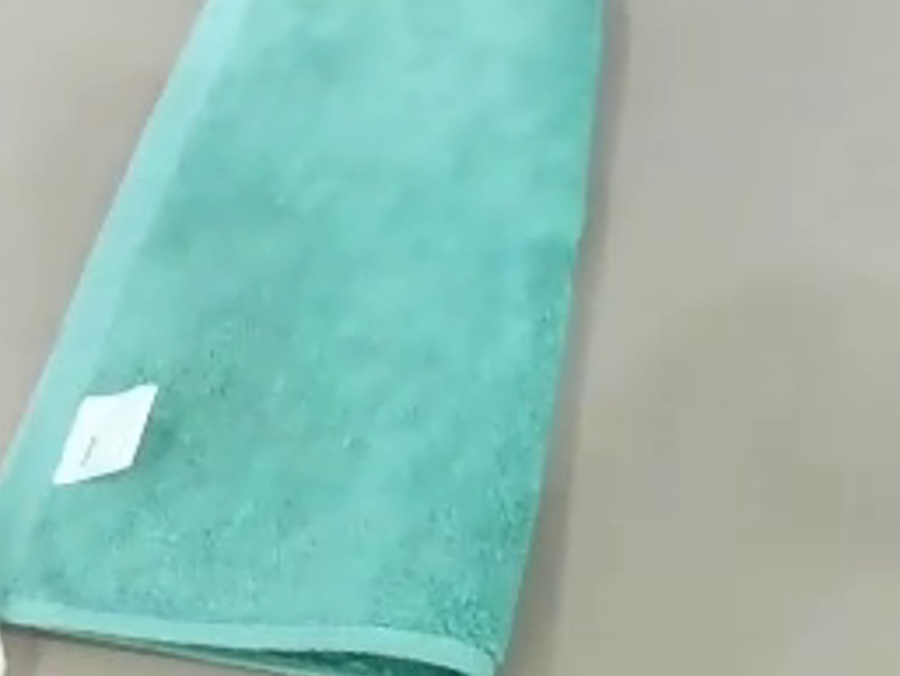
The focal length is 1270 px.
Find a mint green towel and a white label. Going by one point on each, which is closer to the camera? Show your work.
Mint green towel: at (334, 250), depth ~ 43.7 cm
White label: at (110, 425), depth ~ 39.2 cm
Depths: 39.2 < 43.7
Closer to the camera: white label
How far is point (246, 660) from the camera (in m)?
0.352
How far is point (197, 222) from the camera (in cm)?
44.6
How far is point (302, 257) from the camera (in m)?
0.435
